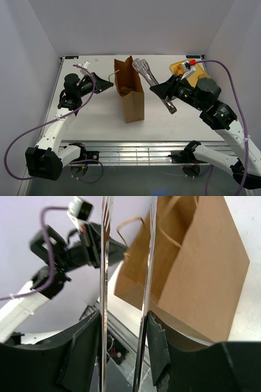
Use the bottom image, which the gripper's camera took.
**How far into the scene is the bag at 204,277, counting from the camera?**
About 0.275 m from the camera.

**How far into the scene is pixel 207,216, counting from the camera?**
About 0.262 m from the camera.

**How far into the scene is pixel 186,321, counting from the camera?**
About 0.253 m from the camera.

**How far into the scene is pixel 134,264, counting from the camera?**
About 0.323 m from the camera.

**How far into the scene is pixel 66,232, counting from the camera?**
About 0.704 m from the camera.

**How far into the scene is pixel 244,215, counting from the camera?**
About 0.516 m from the camera.

